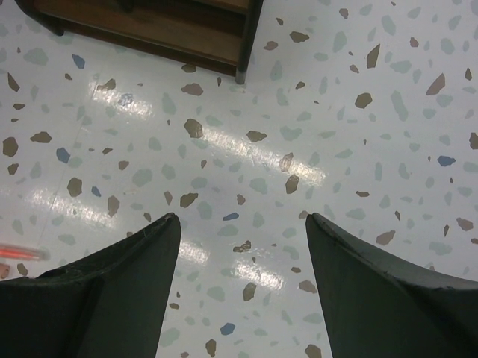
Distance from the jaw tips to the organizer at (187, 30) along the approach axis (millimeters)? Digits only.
169

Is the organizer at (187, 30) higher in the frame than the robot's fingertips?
yes

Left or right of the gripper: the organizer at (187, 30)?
left

